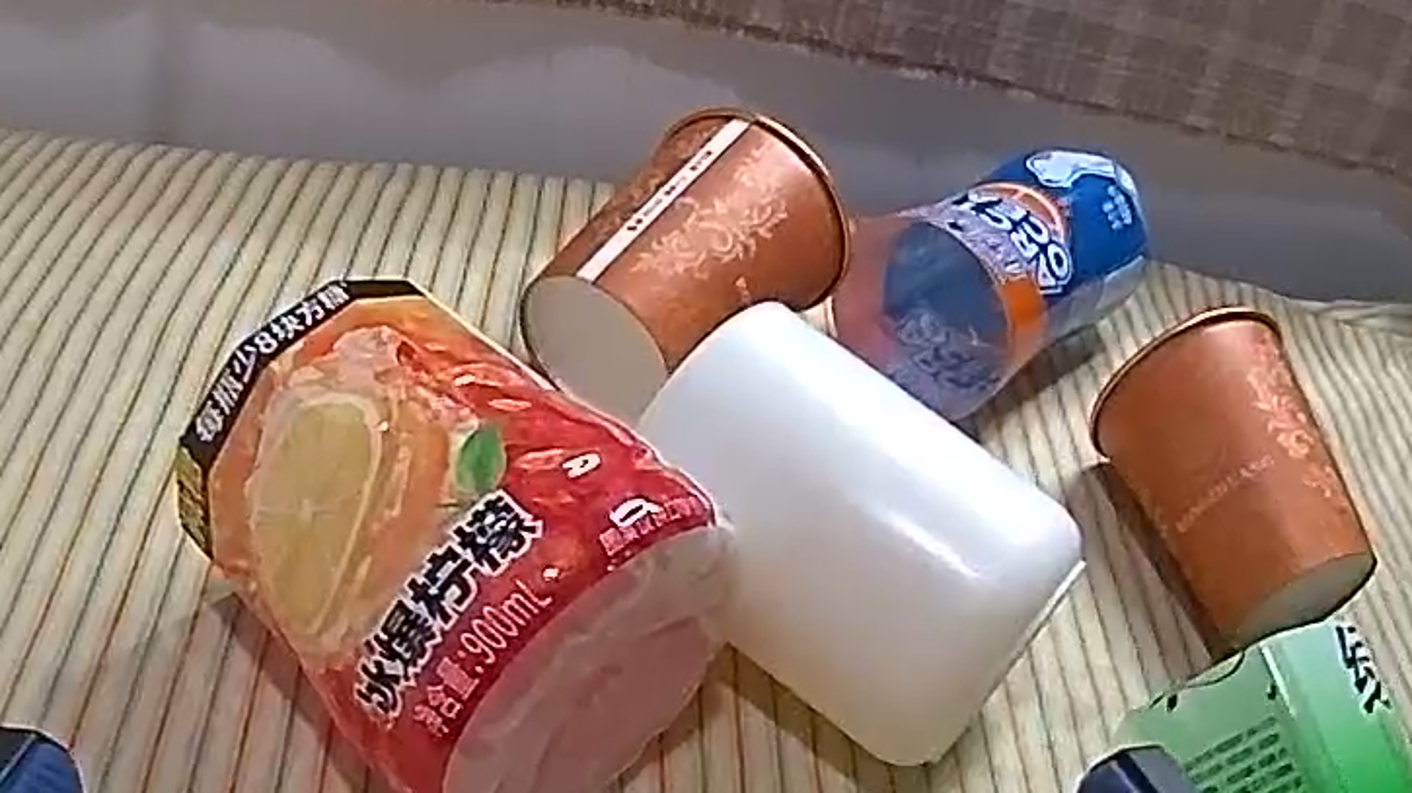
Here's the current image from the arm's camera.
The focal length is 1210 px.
Operator: If I nudge the green cup seen at (1288, 739) away from the white cup seen at (898, 562), which way does it travel in the photo, left or right?
Robot: right
Operator: Someone told to hand over the left one of the green cup seen at (1288, 739) and the white cup seen at (898, 562), as seen in this photo, gives the green cup seen at (1288, 739). Was that wrong?
Robot: yes
Operator: With y pointing up, when moving the mouse from the green cup seen at (1288, 739) to the white cup seen at (898, 562), is the vertical offset negative or positive?
Robot: positive
Operator: Scanning the photo bottom row first and moving up, which gets encountered earlier, the green cup seen at (1288, 739) or the red-orange cup seen at (1212, 439)?
Robot: the green cup
